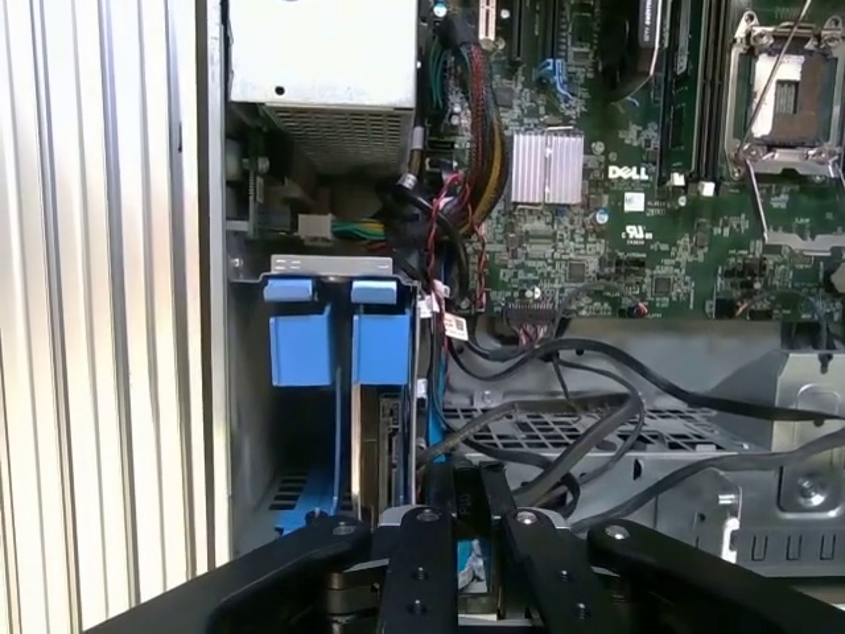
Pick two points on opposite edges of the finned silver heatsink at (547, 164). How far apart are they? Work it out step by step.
Real size: about 4.3 cm
Opposite edges: (547, 131), (547, 202)
Size in the image = 202 - 131 = 71 px
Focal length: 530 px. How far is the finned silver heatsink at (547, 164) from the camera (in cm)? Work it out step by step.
Depth = focal length * real size / size in the image = 530 * 4.3 / 71 = 32.1 cm
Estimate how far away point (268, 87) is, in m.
0.173
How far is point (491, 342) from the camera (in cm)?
34.2
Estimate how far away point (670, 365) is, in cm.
36.0
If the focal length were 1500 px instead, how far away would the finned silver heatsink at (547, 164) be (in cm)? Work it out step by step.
Depth = focal length * real size / size in the image = 1500 * 4.3 / 71 = 90.8 cm
